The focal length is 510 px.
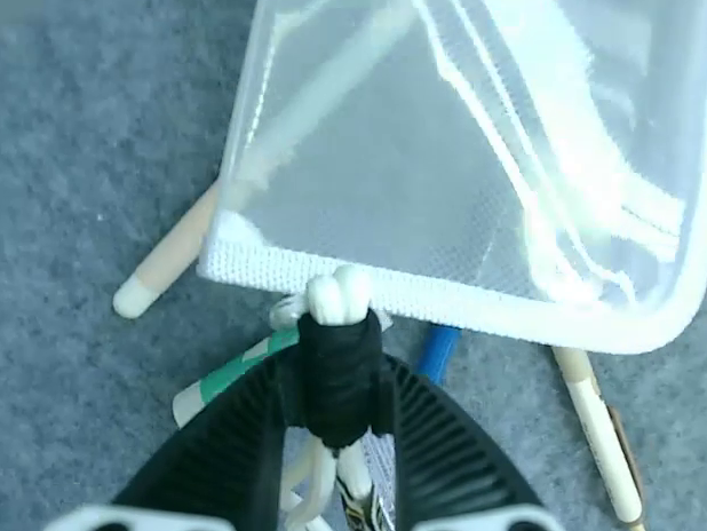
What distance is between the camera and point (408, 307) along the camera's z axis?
0.547ft

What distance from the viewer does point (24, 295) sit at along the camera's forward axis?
18.8cm

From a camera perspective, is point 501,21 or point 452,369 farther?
point 452,369

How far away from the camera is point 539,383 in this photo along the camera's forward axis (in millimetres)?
199

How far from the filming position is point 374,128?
178mm

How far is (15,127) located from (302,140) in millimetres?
96

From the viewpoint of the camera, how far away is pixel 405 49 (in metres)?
0.17

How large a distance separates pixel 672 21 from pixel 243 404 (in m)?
0.18

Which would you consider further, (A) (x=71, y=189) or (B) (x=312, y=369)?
(A) (x=71, y=189)

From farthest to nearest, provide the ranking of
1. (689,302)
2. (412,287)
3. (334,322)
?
(689,302)
(412,287)
(334,322)

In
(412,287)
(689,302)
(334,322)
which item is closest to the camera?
(334,322)

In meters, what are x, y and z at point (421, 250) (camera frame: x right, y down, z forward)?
(0.025, -0.006, 0.187)

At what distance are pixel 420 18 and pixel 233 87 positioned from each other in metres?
0.07

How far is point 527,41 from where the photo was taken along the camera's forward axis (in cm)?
17.3

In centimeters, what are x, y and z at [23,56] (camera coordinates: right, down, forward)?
(-10.8, -6.8, 17.2)

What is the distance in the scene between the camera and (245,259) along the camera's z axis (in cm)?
16.8

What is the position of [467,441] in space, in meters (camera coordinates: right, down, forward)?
(0.021, 0.032, 0.093)

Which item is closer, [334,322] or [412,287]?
[334,322]

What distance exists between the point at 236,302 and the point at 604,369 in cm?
14.3

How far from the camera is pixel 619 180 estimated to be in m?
0.18

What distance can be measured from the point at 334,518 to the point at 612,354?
5.00 inches

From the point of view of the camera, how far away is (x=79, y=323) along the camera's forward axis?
0.626 feet

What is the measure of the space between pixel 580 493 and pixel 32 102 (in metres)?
0.25
